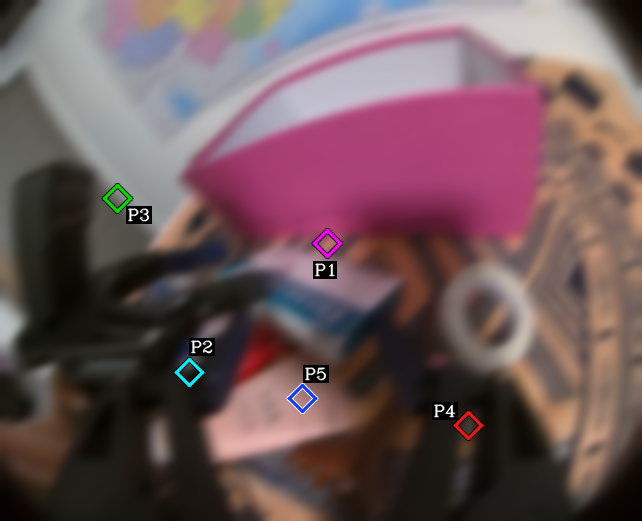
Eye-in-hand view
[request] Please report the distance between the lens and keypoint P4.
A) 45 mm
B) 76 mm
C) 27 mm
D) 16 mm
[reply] B)
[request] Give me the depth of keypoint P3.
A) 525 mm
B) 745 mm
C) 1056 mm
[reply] C)
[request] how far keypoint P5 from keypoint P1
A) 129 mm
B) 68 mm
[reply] A)
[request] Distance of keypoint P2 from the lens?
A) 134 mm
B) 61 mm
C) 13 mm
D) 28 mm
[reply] B)
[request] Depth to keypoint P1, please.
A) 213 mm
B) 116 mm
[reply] A)
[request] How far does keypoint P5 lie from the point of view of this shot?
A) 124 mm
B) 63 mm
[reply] A)
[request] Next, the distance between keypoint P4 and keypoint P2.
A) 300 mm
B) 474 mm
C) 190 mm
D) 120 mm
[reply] D)
